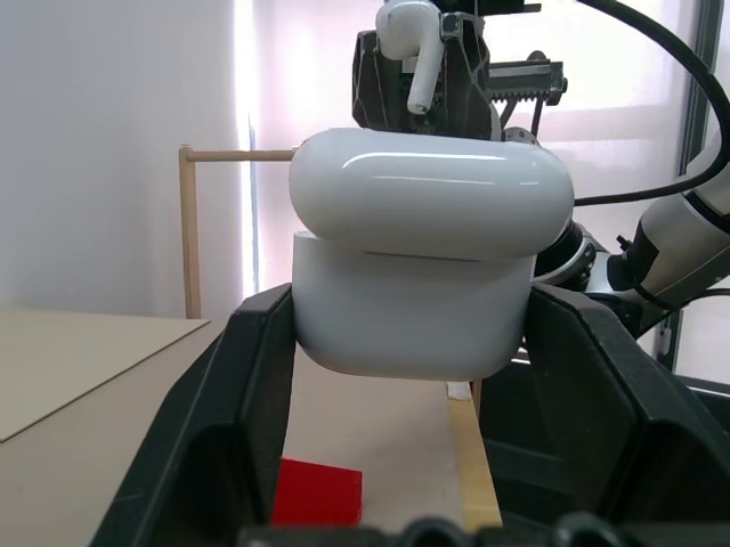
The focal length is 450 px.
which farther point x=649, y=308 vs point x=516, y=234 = Point x=649, y=308
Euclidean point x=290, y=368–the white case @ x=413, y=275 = 3.3 centimetres
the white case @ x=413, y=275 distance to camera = 8.9 centimetres
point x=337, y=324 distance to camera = 9.2 centimetres
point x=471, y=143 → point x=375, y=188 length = 2.0 centimetres
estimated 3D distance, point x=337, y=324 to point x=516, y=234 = 3.9 centimetres
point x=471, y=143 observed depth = 8.0 centimetres
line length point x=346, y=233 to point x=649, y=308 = 32.9 centimetres
